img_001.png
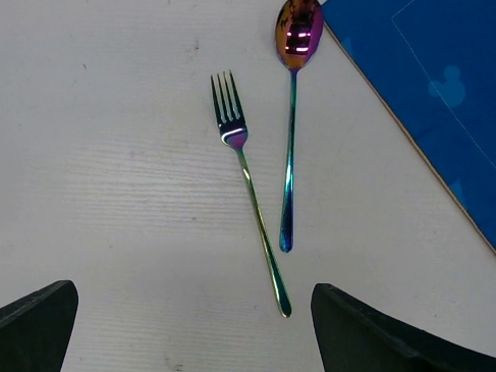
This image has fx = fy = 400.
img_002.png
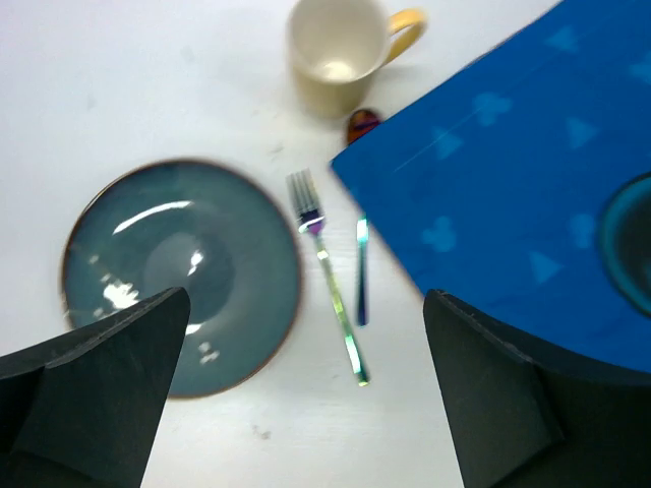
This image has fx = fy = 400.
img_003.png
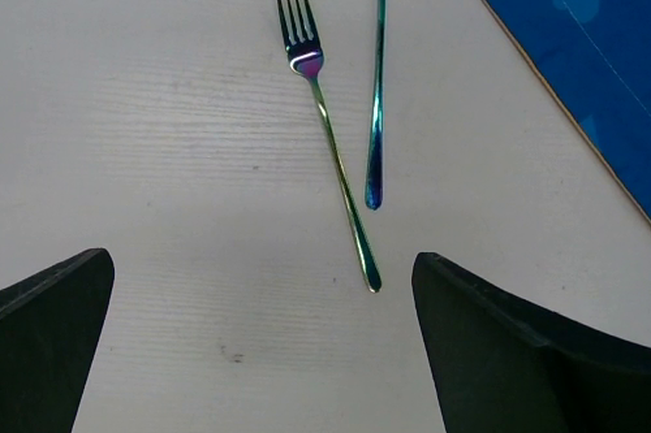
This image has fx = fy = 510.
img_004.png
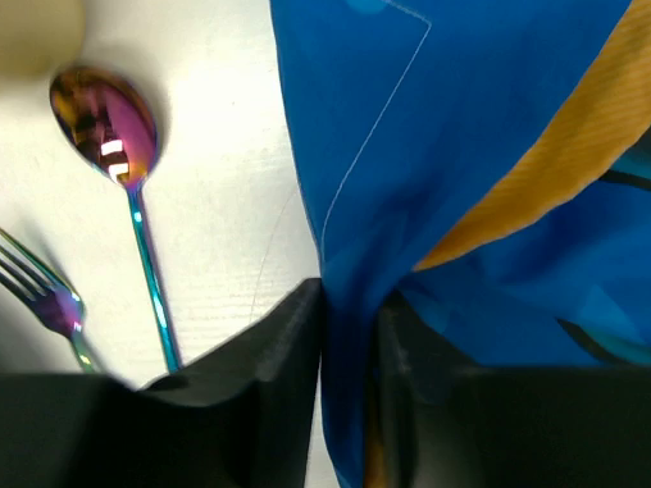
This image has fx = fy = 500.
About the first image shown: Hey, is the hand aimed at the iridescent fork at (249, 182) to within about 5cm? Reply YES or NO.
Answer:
NO
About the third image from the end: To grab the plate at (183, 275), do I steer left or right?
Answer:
Left
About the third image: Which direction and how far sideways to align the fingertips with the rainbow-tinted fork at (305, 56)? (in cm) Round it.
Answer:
2cm right
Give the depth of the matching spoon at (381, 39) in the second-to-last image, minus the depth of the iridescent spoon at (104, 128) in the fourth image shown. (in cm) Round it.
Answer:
14cm
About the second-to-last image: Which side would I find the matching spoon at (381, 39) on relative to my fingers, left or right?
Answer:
Right
